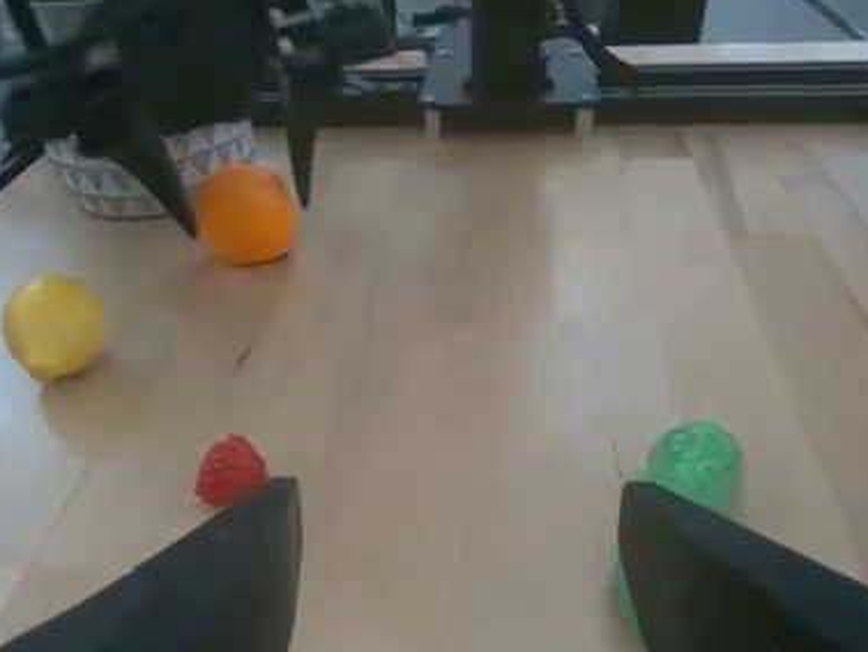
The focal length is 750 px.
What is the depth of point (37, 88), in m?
0.324
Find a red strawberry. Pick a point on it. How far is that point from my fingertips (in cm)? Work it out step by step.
Where the fingertips would meet: pixel (468, 526), depth ≈ 10.9 cm
Red strawberry: pixel (231, 478), depth ≈ 27.4 cm
Forward = object depth - fingertip depth = 27.4 - 10.9 = 16.5 cm
Right of the fingertips ≈ -7.1 cm
Down from the fingertips ≈ 1.0 cm
Total distance = √(forward² + right² + down²) = √(16.5² + (-7.1)² + 1.0²) = 18.0 cm
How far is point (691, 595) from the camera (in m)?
0.087
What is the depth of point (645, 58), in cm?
60.5
